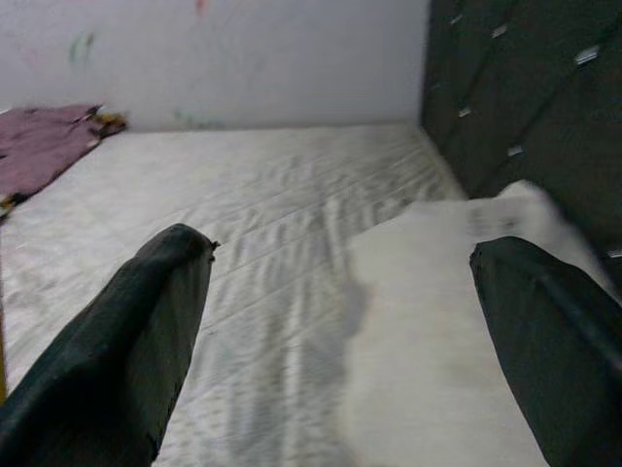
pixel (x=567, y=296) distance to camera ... 70 mm
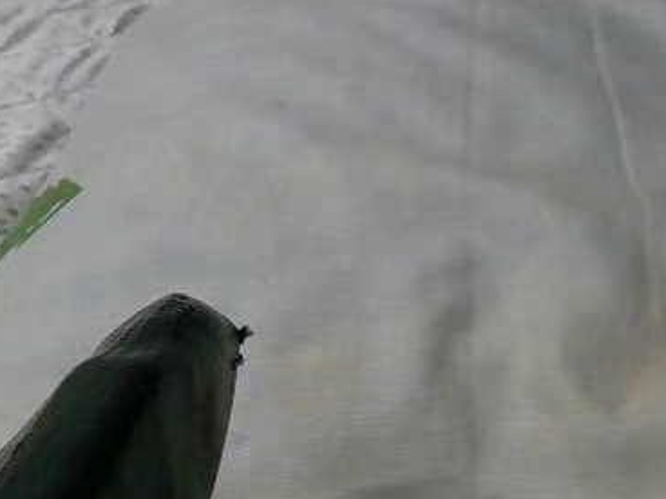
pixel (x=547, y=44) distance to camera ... 202 mm
